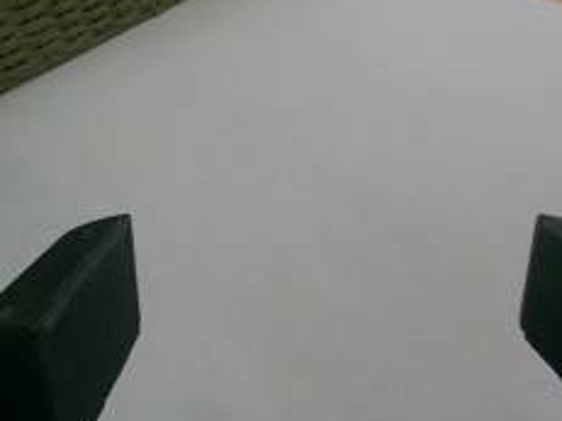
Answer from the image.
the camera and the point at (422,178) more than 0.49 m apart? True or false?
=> False.
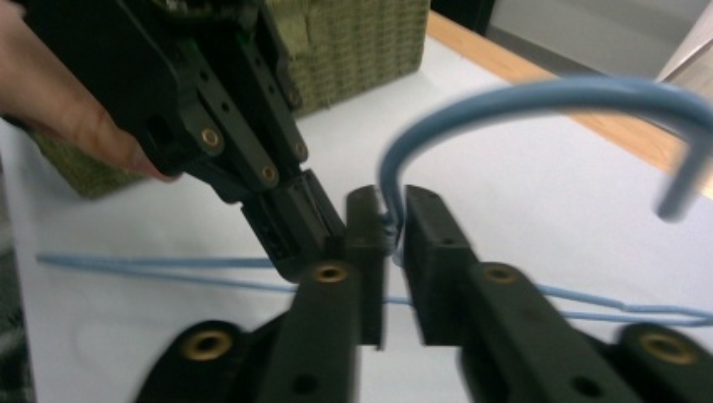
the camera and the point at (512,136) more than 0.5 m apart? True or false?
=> False.
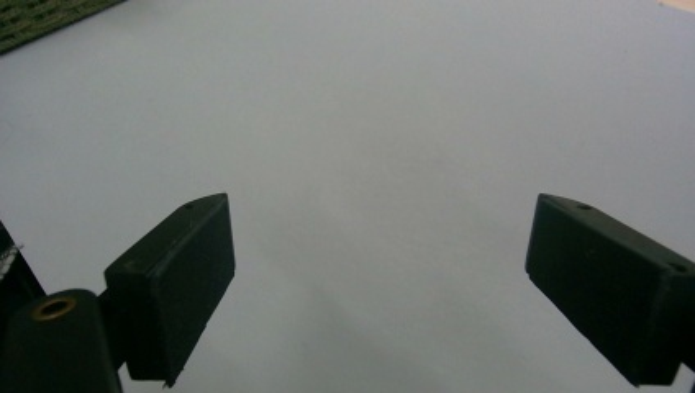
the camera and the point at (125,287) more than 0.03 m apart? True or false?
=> True.
